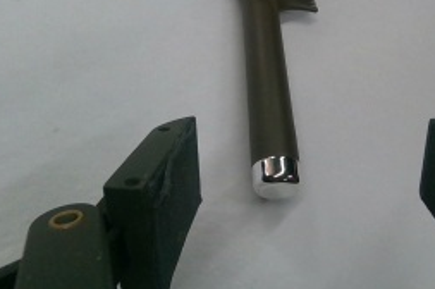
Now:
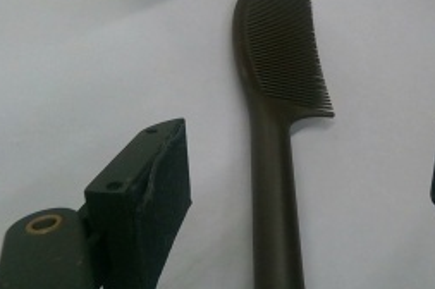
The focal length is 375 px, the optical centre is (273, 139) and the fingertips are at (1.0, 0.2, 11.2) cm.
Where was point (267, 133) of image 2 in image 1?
[259, 13]
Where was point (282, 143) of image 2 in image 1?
[273, 24]
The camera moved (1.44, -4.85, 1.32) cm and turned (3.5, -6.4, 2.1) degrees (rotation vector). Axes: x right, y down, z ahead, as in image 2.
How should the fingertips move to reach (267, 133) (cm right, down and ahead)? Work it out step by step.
Match in image 1: (259, 13)
Lens distortion: small
With the camera's turn undone = (259, 13) rotated by (-3.5, 6.4, -2.1) degrees = (297, 38)
Shift in y = 38 − 133 = -95 px
Pixels from centre = 38 − 139 = -101 px
Depth = (focal length × move down − pixels from centre × move ahead) ÷ shift = (375 × (-4.85) − (-101) × 1.32) ÷ (-95) = (-1818.75 − (-133.32)) ÷ (-95) = -1685.43 ÷ (-95) = 17.7 cm
Right of the camera = (x − centre x) × depth ÷ focal length = (267 − 273) × 17.7 ÷ 375 = -0.3 cm
Down from the camera = (y − centre y) × depth ÷ focal length = (133 − 139) × 17.7 ÷ 375 = -0.3 cm
Offset = (right, down, depth) − fingertips = (-0.3, -0.3, 17.7) − (1.0, 0.2, 11.2) = (-1.3, -0.5, 6.5) cm
Between the fingers? no
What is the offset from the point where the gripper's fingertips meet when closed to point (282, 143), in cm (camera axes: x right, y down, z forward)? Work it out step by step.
Match in image 1: (273, 24)
Lens distortion: small
With the camera's turn undone = (273, 24) rotated by (-3.5, 6.4, -2.1) degrees = (311, 47)
Shift in y = 47 − 143 = -96 px
Pixels from centre = 47 − 139 = -92 px
Depth = (focal length × move down − pixels from centre × move ahead) ÷ shift = (375 × (-4.85) − (-92) × 1.32) ÷ (-96) = (-1818.75 − (-121.44)) ÷ (-96) = -1697.31 ÷ (-96) = 17.7 cm
Right of the camera = (x − centre x) × depth ÷ focal length = (282 − 273) × 17.7 ÷ 375 = 0.4 cm
Down from the camera = (y − centre y) × depth ÷ focal length = (143 − 139) × 17.7 ÷ 375 = 0.2 cm
Offset = (right, down, depth) − fingertips = (0.4, 0.2, 17.7) − (1.0, 0.2, 11.2) = (-0.6, 0.0, 6.5) cm
Between the fingers? no
